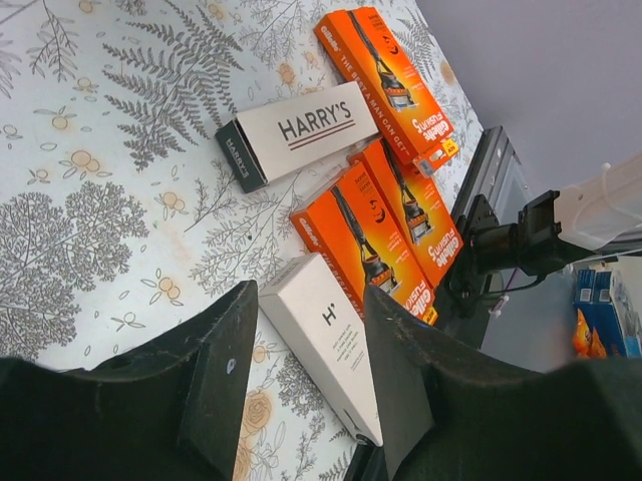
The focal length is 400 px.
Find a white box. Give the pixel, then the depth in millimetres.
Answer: (x=306, y=128), 335 millimetres
